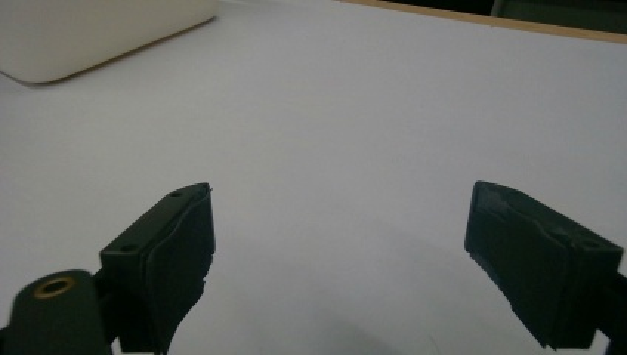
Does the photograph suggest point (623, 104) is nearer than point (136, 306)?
No

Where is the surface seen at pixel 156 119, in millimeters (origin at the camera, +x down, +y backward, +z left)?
(-45, -248, 121)

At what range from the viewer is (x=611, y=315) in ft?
0.205

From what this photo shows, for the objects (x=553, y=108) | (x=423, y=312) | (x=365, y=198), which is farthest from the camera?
(x=553, y=108)

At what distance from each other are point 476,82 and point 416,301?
0.215 m

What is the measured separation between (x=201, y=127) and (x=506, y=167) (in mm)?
206

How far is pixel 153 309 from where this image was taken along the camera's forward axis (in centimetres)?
6.5

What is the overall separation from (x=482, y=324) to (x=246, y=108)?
20.8 cm

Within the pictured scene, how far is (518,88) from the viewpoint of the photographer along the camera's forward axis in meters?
0.264

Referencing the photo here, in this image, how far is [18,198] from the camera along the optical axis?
19.0 centimetres

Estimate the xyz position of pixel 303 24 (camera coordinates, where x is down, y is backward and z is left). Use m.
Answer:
(-0.186, -0.391, 0.011)

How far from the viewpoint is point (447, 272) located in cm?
14.6

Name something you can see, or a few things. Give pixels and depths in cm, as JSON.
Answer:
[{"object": "bin", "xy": [96, 36], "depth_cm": 30.5}]

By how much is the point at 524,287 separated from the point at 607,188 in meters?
0.159

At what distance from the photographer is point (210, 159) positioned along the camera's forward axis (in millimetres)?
210

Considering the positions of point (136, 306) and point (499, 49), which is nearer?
point (136, 306)

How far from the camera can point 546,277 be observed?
0.068m

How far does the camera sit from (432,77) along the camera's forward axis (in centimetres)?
28.1
